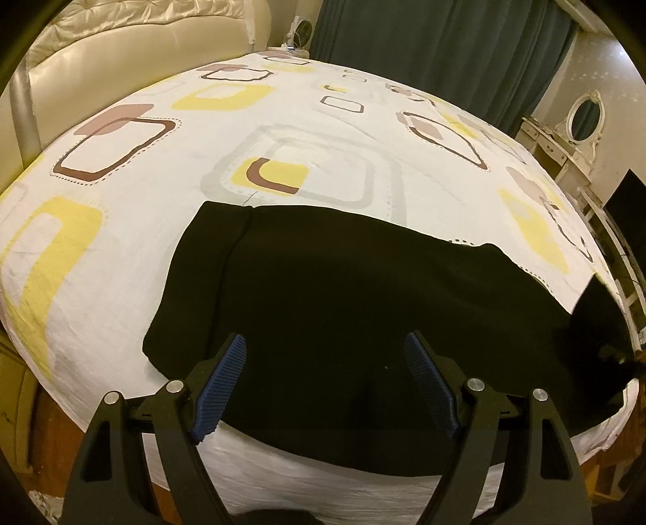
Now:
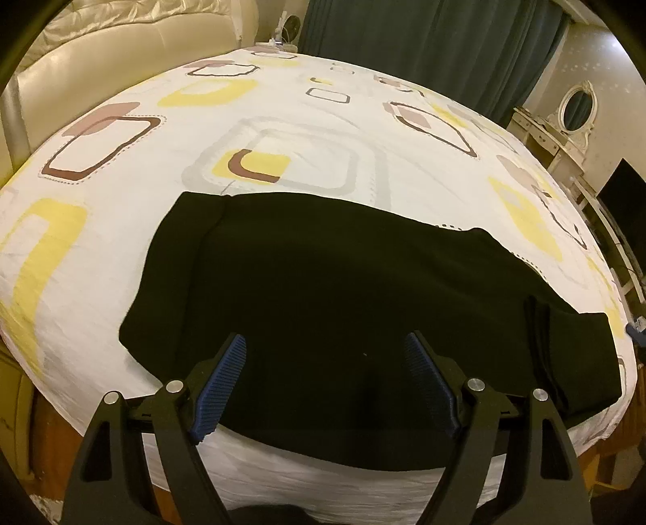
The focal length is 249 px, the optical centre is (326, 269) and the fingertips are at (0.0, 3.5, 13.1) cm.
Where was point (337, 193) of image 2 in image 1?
[356, 206]
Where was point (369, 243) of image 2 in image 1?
[389, 258]
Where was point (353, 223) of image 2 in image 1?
[374, 238]
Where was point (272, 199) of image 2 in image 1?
[295, 212]
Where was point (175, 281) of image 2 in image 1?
[201, 292]
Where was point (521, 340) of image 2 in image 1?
[527, 352]
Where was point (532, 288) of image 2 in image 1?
[539, 302]
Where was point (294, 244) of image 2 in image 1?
[319, 259]
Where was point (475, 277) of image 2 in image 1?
[486, 291]
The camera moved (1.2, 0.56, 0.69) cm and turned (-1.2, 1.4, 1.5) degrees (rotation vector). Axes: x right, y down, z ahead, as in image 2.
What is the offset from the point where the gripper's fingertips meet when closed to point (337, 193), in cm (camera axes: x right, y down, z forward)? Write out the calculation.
Same point in image 1: (356, 206)
Lens distortion: small
With the camera's turn undone = (356, 206) rotated by (1.2, -1.4, -1.5) degrees = (348, 200)
Parallax in x = 348 - 337 = 11 px
Pixels from centre = 348 - 326 = 22 px
Depth = (focal length · move right - pixels from centre · move ahead) / parallax = (249 · 1.2 - 22 · 0.69) / 11 = (298.8 - 15.18) / 11 = 283.62 / 11 = 25.8 cm
Right of the camera ≈ 1.3 cm
Down from the camera ≈ -8.2 cm
From the fingertips = (right, down, depth) - fingertips = (1.3, -8.2, 25.8) - (0.0, 3.5, 13.1) = (1.3, -11.7, 12.7) cm
Between the fingers? no
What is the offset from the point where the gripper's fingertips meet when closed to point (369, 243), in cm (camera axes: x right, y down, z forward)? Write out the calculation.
Same point in image 1: (389, 258)
Lens distortion: too large to triangulate
Depth by eye ≈ 18.4 cm
Right of the camera = (x - centre x) · depth / focal length = (369 - 326) · 18.4 / 249 = 3.2 cm
Down from the camera = (y - centre y) · depth / focal length = (243 - 269) · 18.4 / 249 = -1.9 cm
From the fingertips = (right, down, depth) - fingertips = (3.2, -1.9, 18.4) - (0.0, 3.5, 13.1) = (3.2, -5.4, 5.3) cm
Between the fingers? no
